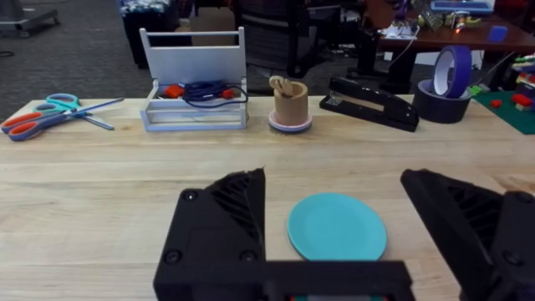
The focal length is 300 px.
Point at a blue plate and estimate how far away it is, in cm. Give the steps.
Location: (337, 231)
Opposite edges: (287, 226), (384, 226)
Span in pixels = 384 - 287 = 97 px
Physical span ≈ 11.5 cm
Depth = focal length × physical span / span in pixels = 300 × 11.5 / 97 = 35.6 cm
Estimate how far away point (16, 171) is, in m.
0.46
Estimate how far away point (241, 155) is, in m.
0.49
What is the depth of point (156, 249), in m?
0.35
